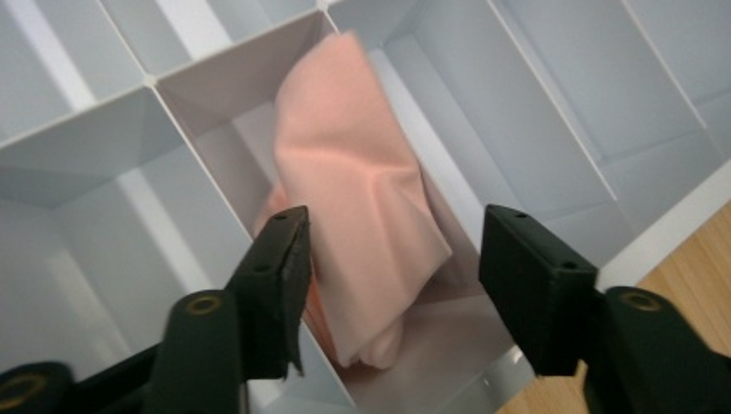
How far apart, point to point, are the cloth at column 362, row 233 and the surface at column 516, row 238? 4.8 centimetres
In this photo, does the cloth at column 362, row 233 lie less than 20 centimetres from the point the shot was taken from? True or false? true
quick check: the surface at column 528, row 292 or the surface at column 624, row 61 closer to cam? the surface at column 528, row 292
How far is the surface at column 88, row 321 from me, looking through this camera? 14.1 centimetres
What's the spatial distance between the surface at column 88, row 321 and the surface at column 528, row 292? 15.5 centimetres
